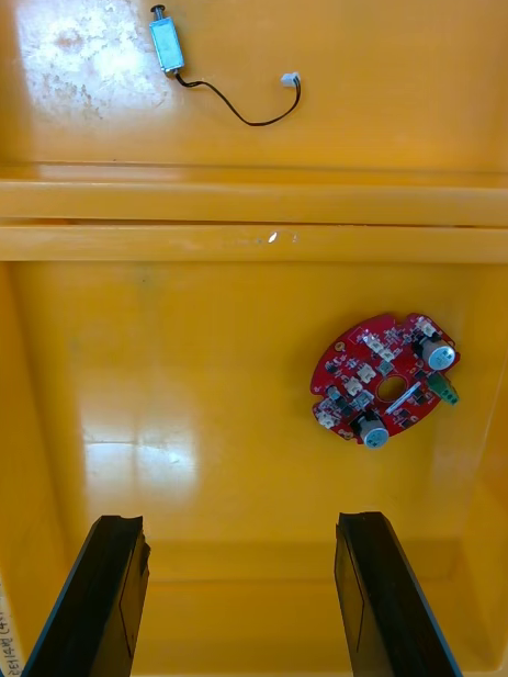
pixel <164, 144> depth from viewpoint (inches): 8.6
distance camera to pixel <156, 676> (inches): 11.3
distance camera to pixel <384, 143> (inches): 8.7
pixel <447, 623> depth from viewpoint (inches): 12.8
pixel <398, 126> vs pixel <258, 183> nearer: pixel <258, 183>
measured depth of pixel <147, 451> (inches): 11.5
